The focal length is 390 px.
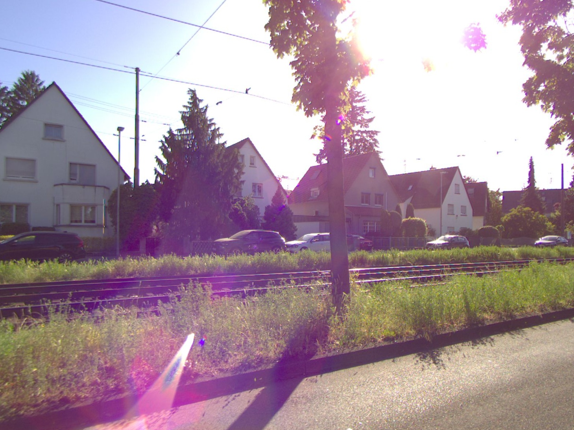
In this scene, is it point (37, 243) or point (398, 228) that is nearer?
point (37, 243)

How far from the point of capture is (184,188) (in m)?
25.9

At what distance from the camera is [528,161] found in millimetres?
71178

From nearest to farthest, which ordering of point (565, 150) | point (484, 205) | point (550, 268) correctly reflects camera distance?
1. point (550, 268)
2. point (565, 150)
3. point (484, 205)

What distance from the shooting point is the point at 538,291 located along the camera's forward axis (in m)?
7.77

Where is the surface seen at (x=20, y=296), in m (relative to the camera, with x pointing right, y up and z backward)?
(-5.77, -1.71, -8.06)

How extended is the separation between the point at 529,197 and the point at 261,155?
5728 cm

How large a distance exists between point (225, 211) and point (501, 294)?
1924 centimetres

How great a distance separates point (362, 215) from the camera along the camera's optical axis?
39.2 meters

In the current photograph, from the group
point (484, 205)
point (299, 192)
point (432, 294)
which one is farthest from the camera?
point (484, 205)

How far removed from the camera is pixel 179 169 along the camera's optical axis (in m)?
25.2

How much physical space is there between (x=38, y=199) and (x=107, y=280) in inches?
740

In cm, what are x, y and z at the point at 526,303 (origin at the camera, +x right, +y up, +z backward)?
(427, -153, -712)

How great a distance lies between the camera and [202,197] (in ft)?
86.8

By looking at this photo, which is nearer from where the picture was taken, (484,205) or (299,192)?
(299,192)

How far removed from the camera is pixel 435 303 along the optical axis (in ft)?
19.3

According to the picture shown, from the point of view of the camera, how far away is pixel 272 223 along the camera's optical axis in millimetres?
30154

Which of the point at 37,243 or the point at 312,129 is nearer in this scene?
the point at 312,129

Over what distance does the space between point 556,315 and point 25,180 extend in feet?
93.1

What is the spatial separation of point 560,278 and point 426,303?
447 cm

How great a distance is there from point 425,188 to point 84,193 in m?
41.1

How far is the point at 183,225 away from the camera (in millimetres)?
26506

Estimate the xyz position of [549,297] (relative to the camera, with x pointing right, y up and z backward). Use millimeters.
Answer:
(5098, -1555, -7764)
